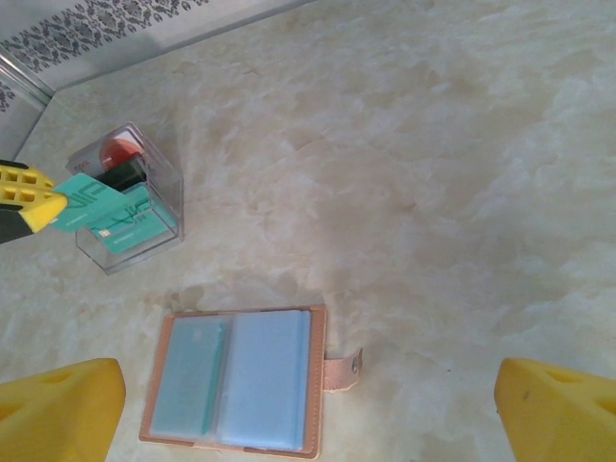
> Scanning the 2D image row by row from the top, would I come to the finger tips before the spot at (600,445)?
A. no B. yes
B
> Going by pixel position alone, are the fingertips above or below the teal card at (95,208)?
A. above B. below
B
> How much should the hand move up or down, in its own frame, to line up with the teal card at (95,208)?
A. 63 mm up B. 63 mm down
B
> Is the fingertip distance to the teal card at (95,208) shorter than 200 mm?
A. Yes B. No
B
